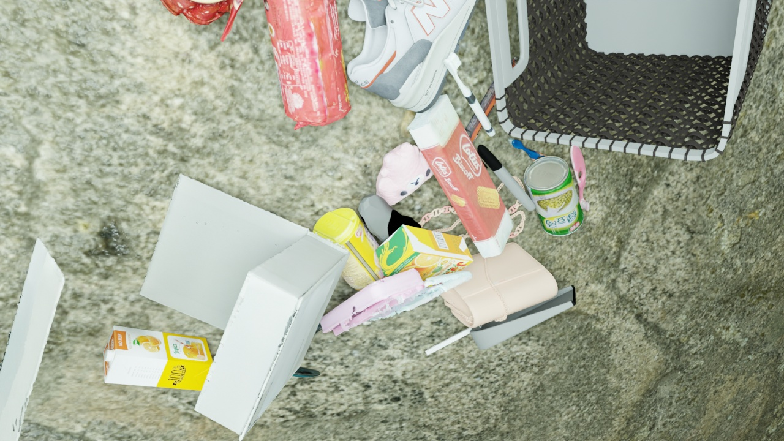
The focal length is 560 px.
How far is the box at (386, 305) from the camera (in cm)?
75.8
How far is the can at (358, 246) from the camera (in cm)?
74.6
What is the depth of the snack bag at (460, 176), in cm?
74.9
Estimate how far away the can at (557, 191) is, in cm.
86.4
